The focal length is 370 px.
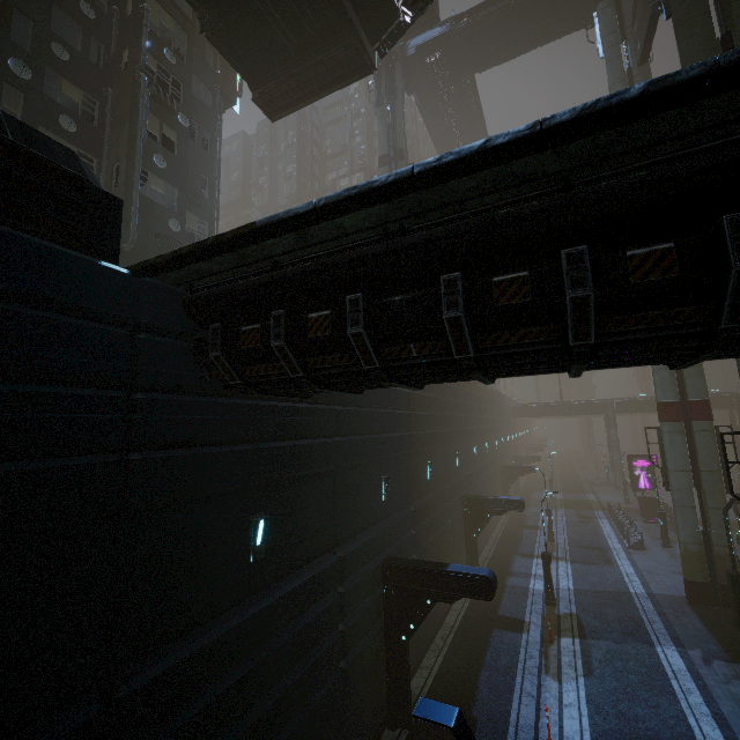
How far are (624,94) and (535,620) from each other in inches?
836

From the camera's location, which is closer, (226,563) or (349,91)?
(226,563)

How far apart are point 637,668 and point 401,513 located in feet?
34.5

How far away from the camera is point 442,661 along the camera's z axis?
48.7ft

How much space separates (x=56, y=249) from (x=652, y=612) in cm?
2600

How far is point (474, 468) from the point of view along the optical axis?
1134 inches

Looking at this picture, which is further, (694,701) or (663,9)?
(663,9)

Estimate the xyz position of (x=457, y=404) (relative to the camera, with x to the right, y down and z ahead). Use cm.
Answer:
(582, 227, 2466)

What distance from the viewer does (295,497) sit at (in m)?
9.09

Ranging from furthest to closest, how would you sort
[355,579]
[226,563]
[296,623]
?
[355,579] > [296,623] > [226,563]

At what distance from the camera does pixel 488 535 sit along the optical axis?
31.0 m

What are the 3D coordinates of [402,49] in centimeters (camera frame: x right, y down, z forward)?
(283, -2760, 3183)

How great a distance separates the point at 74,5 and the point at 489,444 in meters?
39.4

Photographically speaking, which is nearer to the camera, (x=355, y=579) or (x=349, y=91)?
(x=355, y=579)

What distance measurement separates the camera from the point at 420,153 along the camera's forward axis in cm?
6462

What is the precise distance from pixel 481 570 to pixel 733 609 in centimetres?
1423

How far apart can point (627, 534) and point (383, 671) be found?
77.5 feet

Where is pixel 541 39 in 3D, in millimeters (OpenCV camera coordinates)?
(14502, -27881, 31250)

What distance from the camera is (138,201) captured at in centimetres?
1572

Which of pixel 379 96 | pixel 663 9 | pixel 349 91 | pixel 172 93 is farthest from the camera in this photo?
pixel 349 91

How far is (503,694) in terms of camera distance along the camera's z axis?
13.0m

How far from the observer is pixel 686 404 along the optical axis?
64.0ft

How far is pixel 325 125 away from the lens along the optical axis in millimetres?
59531
